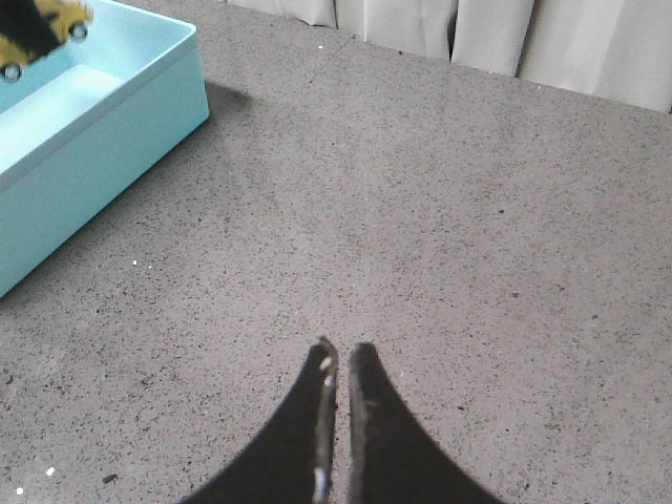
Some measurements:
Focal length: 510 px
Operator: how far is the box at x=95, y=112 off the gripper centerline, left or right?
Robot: 201 millimeters left
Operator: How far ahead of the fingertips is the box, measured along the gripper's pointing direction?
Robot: 349 millimeters
